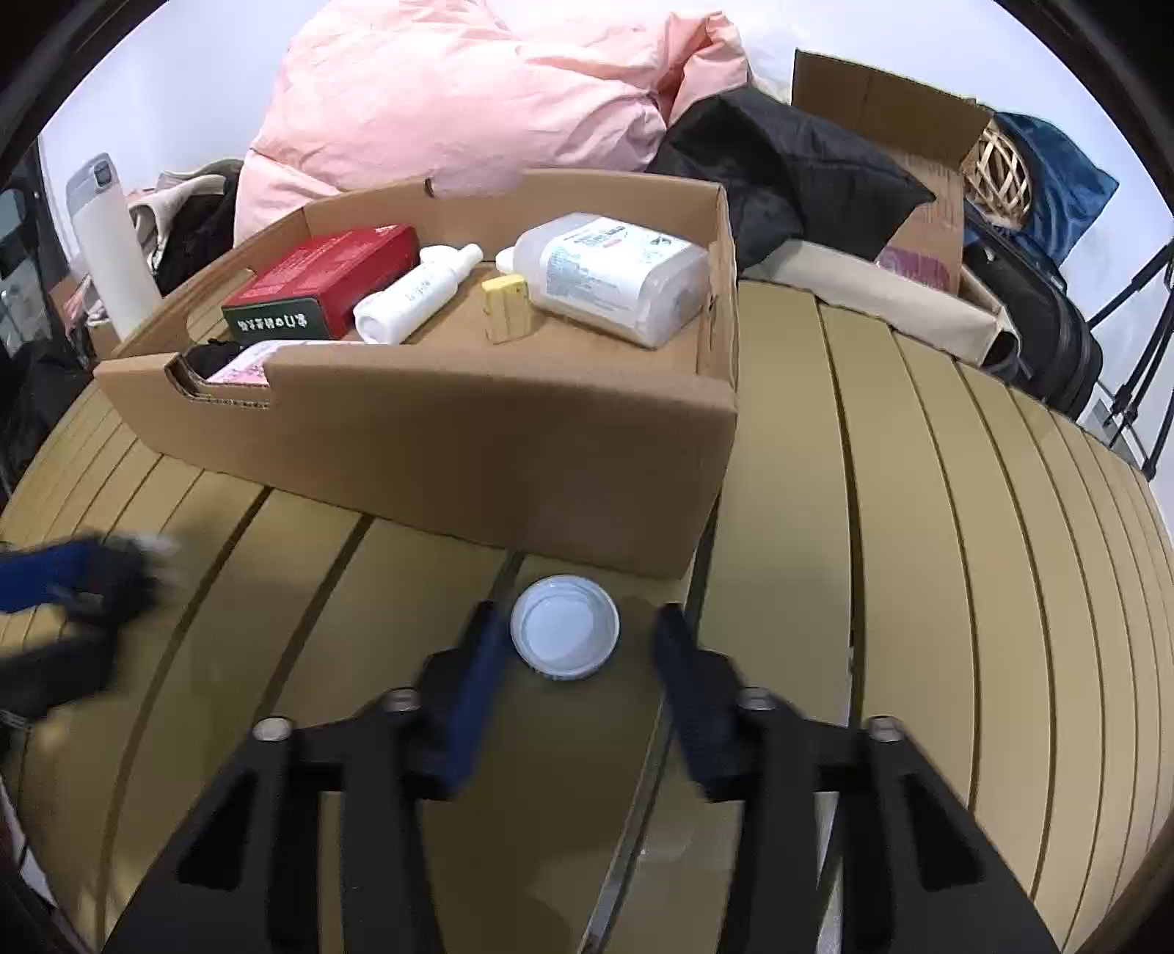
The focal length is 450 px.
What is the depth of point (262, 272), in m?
0.23
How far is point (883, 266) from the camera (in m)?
0.26
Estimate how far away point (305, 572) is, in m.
0.14
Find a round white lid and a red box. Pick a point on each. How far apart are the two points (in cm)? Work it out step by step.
Round white lid: at (564, 624), depth ≈ 11.7 cm
Red box: at (307, 296), depth ≈ 19.2 cm
Difference in the image plane ≈ 20.0 cm
Depth difference = 19.2 - 11.7 = 7.5 cm
Distance = √(difference in the image plane² + depth difference²) = √(20.0² + 7.5²) = 21.4 cm
